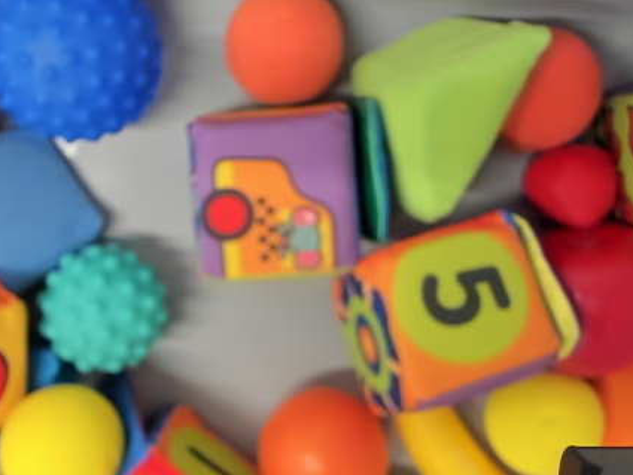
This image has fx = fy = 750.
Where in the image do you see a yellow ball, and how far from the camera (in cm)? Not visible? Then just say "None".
<61, 447>, 35.9 cm

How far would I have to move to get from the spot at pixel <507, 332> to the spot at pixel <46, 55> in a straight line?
24.3 cm.

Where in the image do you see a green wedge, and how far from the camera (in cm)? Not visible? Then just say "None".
<452, 104>, 34.1 cm

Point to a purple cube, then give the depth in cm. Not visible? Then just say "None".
<273, 191>, 34.7 cm

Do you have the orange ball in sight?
Yes.

